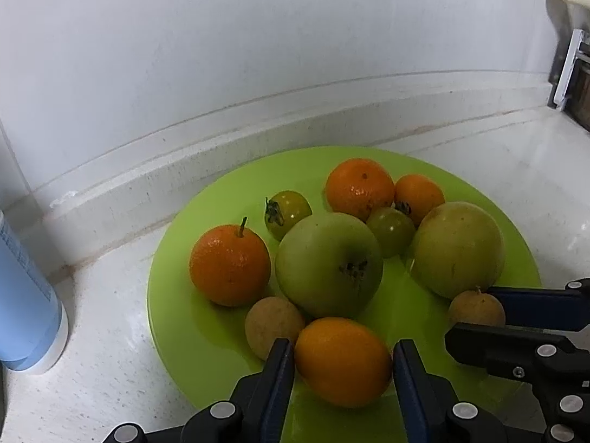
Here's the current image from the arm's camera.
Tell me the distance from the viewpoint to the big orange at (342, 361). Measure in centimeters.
About 10.9 cm.
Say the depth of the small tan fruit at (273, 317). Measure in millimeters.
Estimated at 138 mm.
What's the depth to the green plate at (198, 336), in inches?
Depth: 5.6 in.
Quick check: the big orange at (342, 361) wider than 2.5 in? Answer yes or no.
no
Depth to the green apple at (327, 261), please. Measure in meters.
I'd estimate 0.137 m.
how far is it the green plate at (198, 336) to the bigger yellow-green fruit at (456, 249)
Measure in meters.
Roughly 0.127 m in a straight line.
